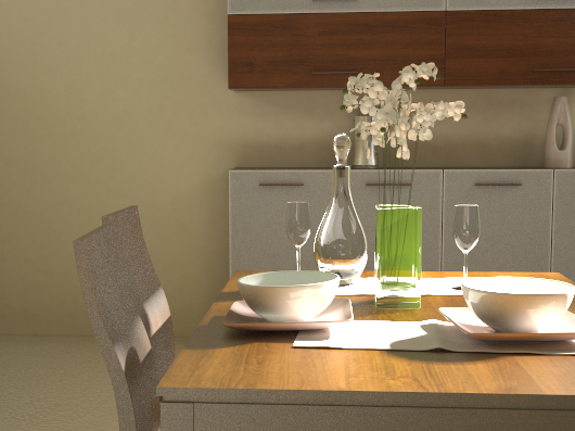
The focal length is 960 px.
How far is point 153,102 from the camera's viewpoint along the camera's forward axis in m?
5.60

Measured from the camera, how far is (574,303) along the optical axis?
8.12 feet

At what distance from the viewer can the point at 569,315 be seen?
2134 millimetres

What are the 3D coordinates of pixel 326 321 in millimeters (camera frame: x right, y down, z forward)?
(81, 226, 2041)

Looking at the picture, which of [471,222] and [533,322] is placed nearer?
[533,322]

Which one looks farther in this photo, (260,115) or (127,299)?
(260,115)

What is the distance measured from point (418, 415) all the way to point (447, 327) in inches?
21.0

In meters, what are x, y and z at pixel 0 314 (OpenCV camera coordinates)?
(-1.74, 0.60, 5.76)

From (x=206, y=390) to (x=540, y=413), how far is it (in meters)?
0.57

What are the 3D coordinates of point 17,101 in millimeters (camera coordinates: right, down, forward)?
(-1594, -674, 5638)

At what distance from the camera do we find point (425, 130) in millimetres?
2372

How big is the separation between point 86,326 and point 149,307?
3.30 metres

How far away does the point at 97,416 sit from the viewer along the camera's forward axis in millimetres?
4129

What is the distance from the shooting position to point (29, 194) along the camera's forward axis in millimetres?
5685

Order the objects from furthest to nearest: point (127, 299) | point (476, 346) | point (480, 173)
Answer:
point (480, 173) > point (127, 299) > point (476, 346)

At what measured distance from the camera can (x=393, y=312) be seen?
235 centimetres

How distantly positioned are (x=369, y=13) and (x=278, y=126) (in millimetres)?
848

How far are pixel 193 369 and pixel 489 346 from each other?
2.00ft

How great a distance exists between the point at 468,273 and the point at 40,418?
2076mm

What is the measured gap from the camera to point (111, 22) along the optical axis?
557 centimetres

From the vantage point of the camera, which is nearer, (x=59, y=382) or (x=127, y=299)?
(x=127, y=299)

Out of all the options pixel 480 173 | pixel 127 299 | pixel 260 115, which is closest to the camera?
pixel 127 299

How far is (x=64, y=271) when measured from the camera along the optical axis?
5.72m
